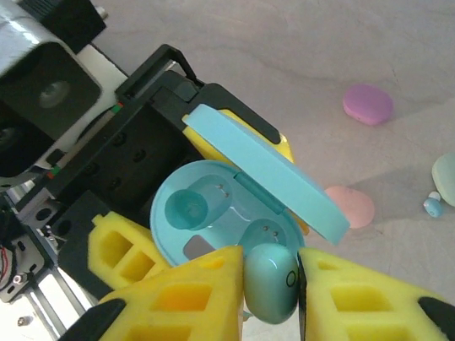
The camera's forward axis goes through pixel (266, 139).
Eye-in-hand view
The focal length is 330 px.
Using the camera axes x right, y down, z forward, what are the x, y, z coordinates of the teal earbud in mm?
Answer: 2, 37, 85
